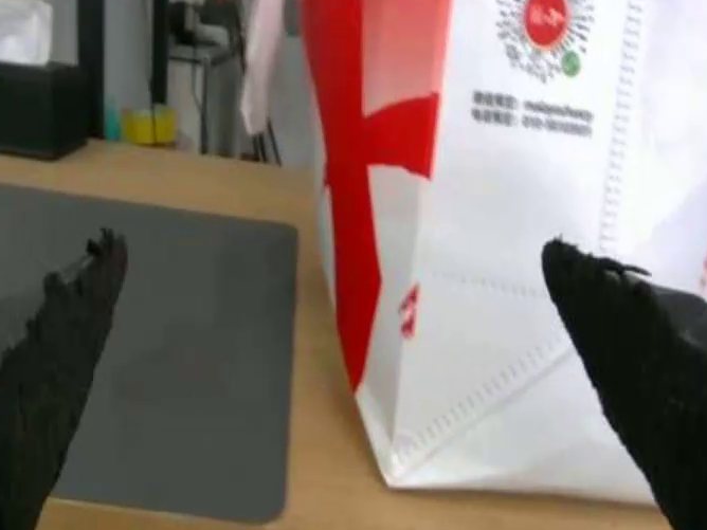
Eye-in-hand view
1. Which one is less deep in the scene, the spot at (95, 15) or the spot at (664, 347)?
The spot at (664, 347)
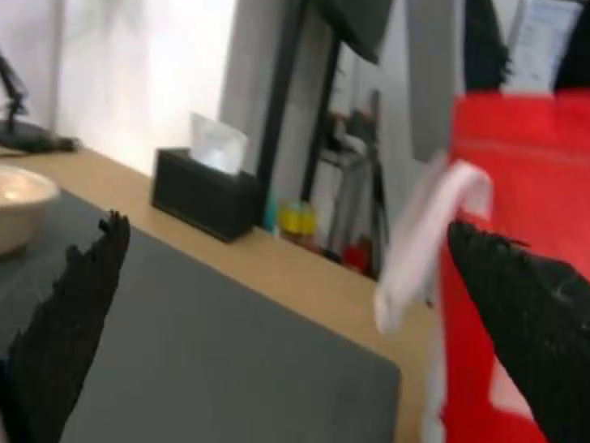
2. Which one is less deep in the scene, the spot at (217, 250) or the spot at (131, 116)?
The spot at (217, 250)
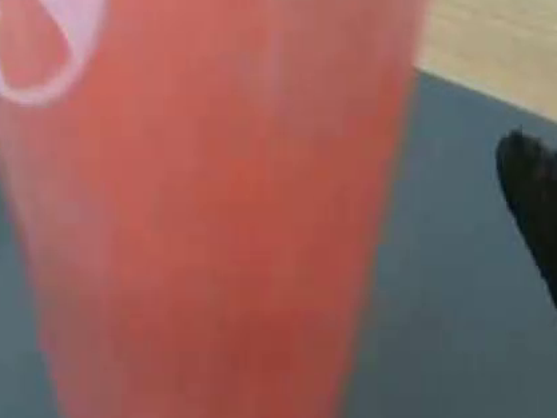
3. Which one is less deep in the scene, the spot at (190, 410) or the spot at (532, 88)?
The spot at (190, 410)
